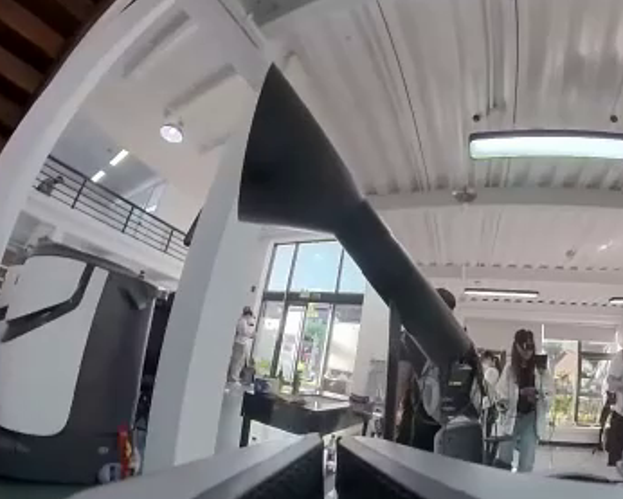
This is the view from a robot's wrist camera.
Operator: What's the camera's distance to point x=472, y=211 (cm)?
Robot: 261.7 cm
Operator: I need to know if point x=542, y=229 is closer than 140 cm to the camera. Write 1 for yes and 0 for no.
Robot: 0
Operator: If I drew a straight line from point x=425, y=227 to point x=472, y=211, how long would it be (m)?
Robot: 0.719 m
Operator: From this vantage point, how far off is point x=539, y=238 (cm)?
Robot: 275.9 cm
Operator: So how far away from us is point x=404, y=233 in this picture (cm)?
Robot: 352.0 cm
